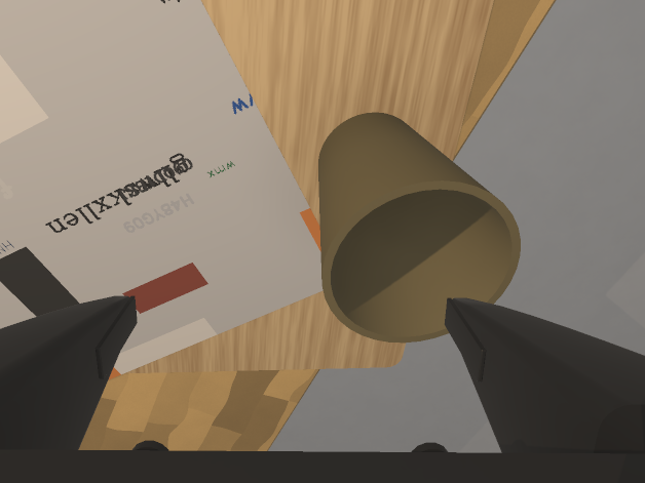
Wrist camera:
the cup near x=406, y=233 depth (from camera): 24.4 centimeters
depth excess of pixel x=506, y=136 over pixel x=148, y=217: 76.6 centimeters
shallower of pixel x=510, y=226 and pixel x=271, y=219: pixel x=510, y=226
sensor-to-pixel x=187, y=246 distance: 26.7 centimeters
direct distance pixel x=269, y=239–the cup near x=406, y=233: 6.9 centimeters
